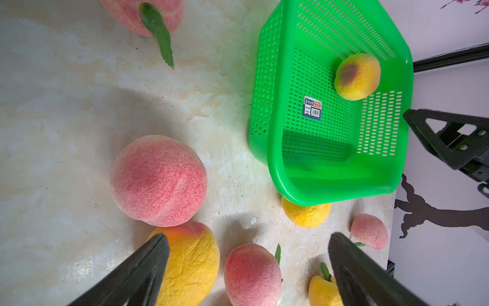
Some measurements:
> Distance between end-effector fingertips and the basket located at (275, 169), in cm?
7.2
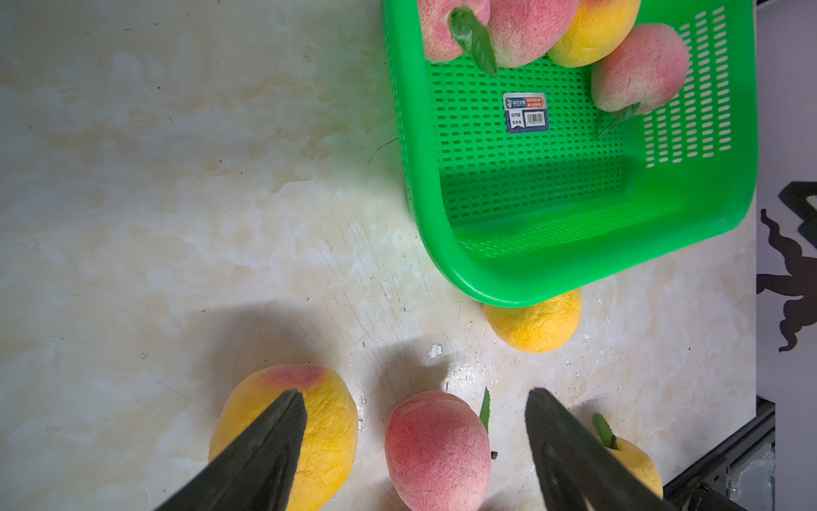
> Distance between end-effector fingertips and the pink peach, in cm?
11.0
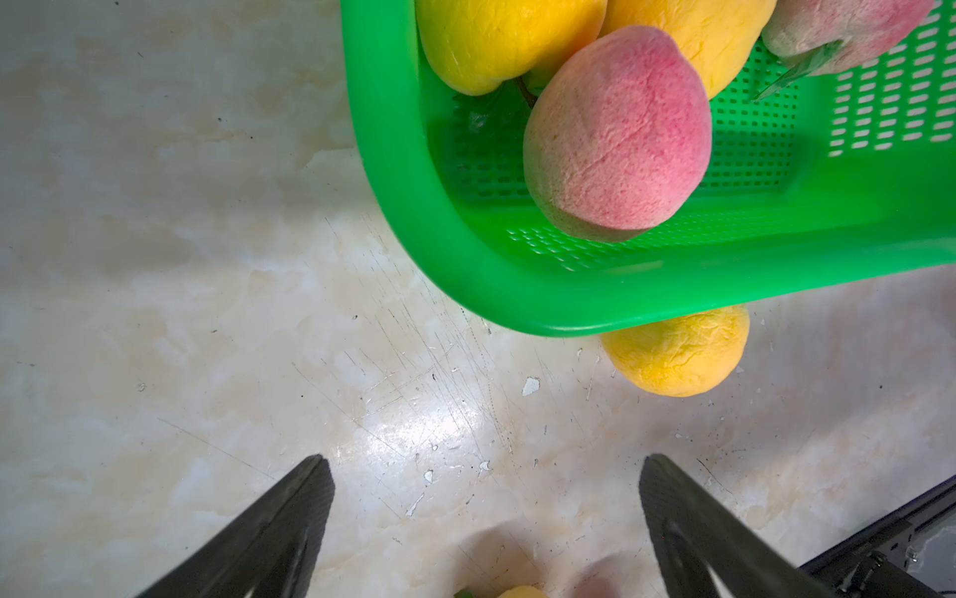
> Distance between end-effector fingertips and the green basket located at (392, 171), in cm?
8.1
